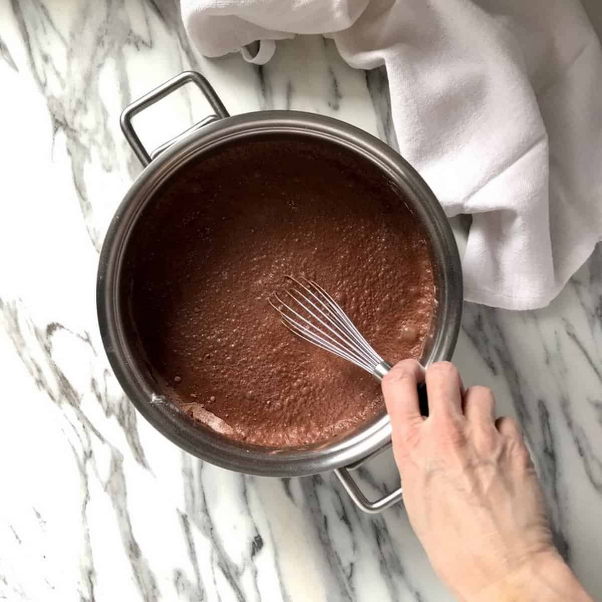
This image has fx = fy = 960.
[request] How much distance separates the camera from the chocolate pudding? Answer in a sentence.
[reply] That's 0.681 metres.
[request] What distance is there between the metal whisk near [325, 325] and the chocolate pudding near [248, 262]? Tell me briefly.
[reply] roughly 0.072 metres
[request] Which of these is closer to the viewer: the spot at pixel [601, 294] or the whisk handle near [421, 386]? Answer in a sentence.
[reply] It looks like the whisk handle near [421, 386] is nearer.
